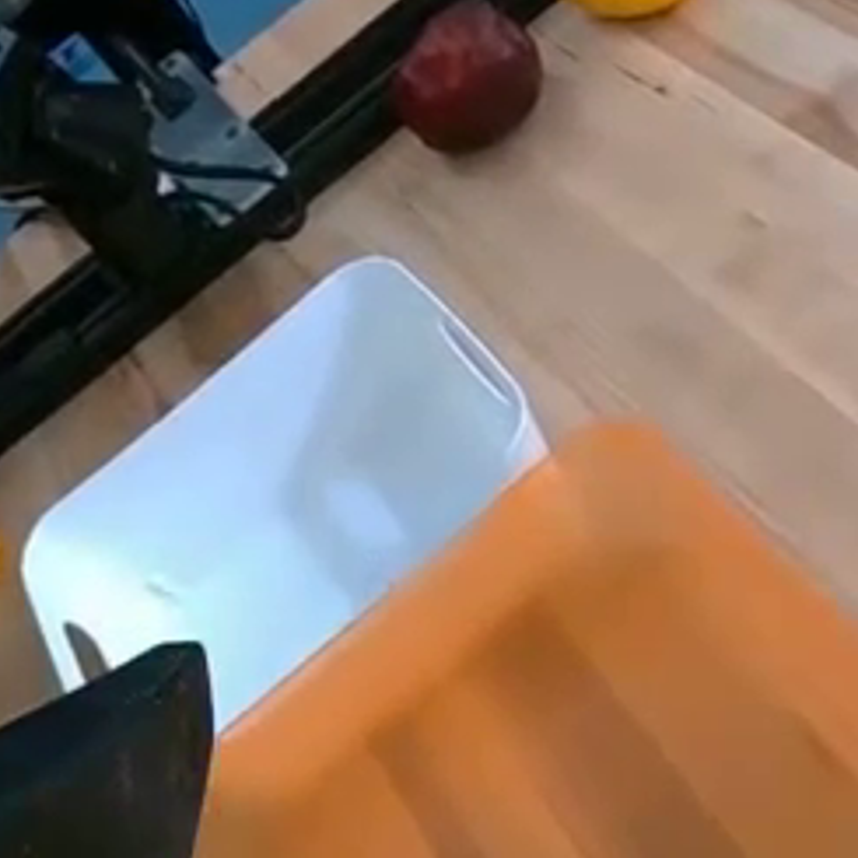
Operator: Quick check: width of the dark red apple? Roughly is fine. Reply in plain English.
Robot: Somewhere near 6 centimeters.
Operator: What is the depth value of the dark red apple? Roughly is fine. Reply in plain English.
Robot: That's 56 centimeters.
